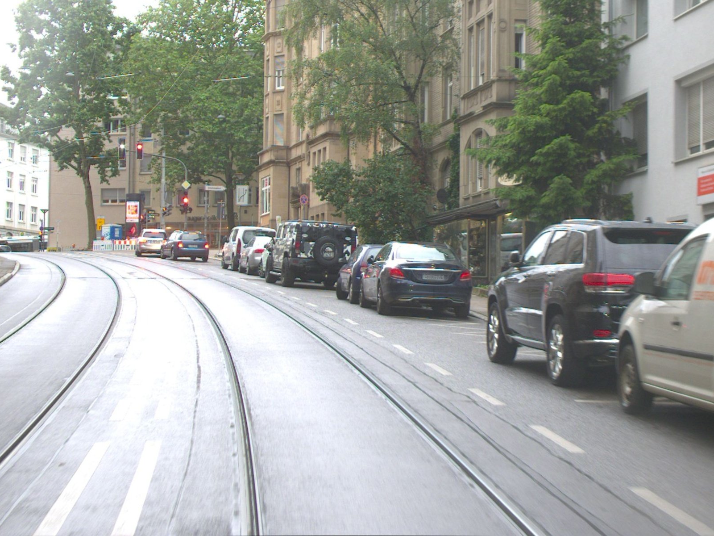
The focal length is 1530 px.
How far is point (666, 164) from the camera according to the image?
35737 millimetres

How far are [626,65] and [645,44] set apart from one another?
0.70 meters

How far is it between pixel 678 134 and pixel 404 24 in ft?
94.2

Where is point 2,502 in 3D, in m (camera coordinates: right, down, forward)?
(-2.15, 1.41, 9.25)

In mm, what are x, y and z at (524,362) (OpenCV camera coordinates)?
(2047, 1145, 18763)

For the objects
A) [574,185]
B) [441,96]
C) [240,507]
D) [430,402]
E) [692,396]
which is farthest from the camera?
[441,96]

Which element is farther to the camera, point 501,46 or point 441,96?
point 441,96

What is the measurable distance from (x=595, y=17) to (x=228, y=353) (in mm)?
21303

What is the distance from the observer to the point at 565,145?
3639cm

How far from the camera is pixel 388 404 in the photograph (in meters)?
14.4

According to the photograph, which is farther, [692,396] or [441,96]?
[441,96]

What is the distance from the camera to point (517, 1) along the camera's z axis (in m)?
46.8

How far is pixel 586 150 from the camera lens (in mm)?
36460

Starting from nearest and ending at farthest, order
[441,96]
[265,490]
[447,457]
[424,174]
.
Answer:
[265,490], [447,457], [424,174], [441,96]

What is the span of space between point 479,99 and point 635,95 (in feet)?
41.1

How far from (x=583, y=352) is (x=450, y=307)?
47.0 ft

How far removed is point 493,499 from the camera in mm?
9140

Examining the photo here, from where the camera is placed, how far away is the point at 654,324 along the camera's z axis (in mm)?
13371

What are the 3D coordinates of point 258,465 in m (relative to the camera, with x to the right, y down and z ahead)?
(-0.68, 1.35, 10.52)

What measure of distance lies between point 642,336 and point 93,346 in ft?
33.0

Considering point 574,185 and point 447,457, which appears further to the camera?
point 574,185

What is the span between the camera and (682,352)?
41.0 ft

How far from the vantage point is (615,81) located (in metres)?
37.7
